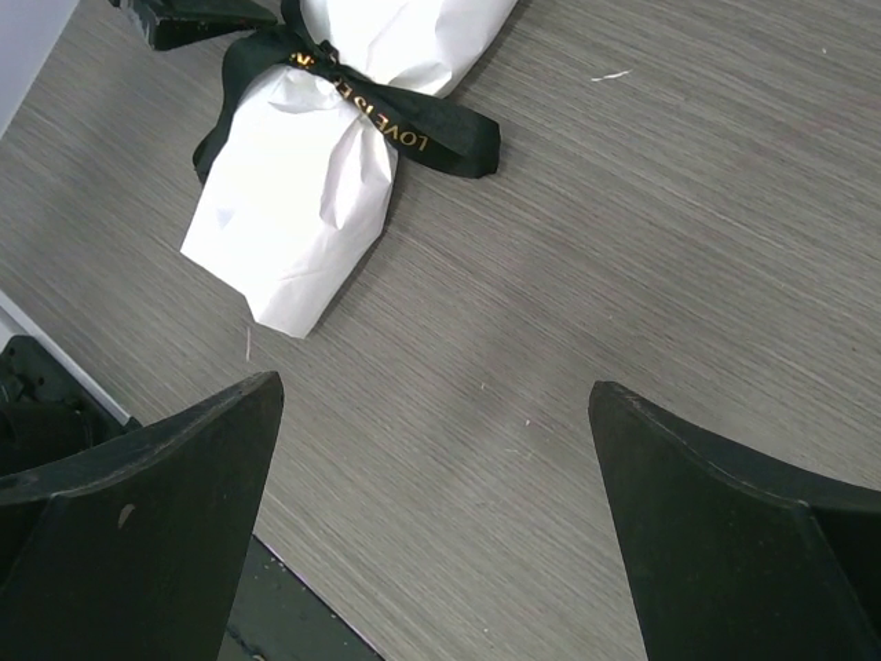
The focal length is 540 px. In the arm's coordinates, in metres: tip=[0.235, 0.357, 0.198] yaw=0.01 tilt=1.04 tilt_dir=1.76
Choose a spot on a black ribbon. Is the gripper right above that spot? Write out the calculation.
Black ribbon: at (438, 134)
Going straight down, the gripper lands at: (526, 401)
Error right in the image: about -0.039 m
Error up in the image: about 0.150 m
Image right, in the arm's axes = (cos(yaw), sin(yaw)) = (cos(0.01), sin(0.01)) = (1.000, 0.010)
Image up, in the arm's axes = (-sin(yaw), cos(yaw)) = (-0.010, 1.000)
Move = error right * image right + error up * image up = -0.039 * (1.000, 0.010) + 0.150 * (-0.010, 1.000) = (-0.041, 0.150) m
New position = tip + move = (0.235, 0.357) + (-0.041, 0.150) = (0.194, 0.507) m
Length of the move = sqrt((-0.041)^2 + 0.150^2) = 0.156 m
Lined up (within 0.02 m)? 0.156 >= 0.02, so no
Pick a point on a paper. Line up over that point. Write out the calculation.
Paper: at (292, 207)
Going straight down, the gripper lands at: (526, 401)
Error right in the image: about -0.116 m
Error up in the image: about 0.106 m
Image right, in the arm's axes = (cos(yaw), sin(yaw)) = (cos(0.01), sin(0.01)) = (1.000, 0.010)
Image up, in the arm's axes = (-sin(yaw), cos(yaw)) = (-0.010, 1.000)
Move = error right * image right + error up * image up = -0.116 * (1.000, 0.010) + 0.106 * (-0.010, 1.000) = (-0.117, 0.105) m
New position = tip + move = (0.235, 0.357) + (-0.117, 0.105) = (0.118, 0.462) m
Length of the move = sqrt((-0.117)^2 + 0.105^2) = 0.157 m
Lined up before moving (within 0.02 m)? 0.157 >= 0.02, so no
